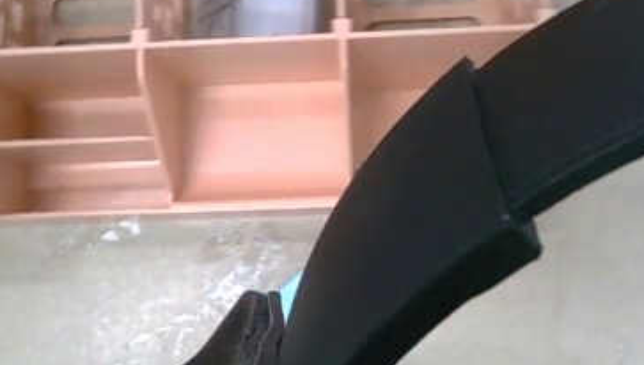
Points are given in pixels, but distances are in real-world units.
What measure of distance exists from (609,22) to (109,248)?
34.0 cm

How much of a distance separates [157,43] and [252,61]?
0.04 m

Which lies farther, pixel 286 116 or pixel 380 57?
pixel 286 116

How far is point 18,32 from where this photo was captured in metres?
0.38

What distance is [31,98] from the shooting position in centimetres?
37.0

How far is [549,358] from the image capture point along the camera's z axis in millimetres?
364

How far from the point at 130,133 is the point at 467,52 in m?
0.17

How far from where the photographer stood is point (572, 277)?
0.37 meters

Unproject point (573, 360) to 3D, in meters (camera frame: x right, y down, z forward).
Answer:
(0.121, 0.086, 0.364)

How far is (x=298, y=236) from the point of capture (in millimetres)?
378

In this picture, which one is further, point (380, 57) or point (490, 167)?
point (380, 57)

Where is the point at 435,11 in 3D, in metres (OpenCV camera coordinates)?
(0.058, -0.087, 0.385)

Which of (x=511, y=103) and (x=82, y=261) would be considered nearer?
(x=511, y=103)

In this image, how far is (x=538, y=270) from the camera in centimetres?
37.0

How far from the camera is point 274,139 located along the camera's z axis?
0.36 metres

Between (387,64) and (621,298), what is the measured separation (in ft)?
0.53

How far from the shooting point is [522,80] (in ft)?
0.24

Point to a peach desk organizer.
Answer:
(141, 101)
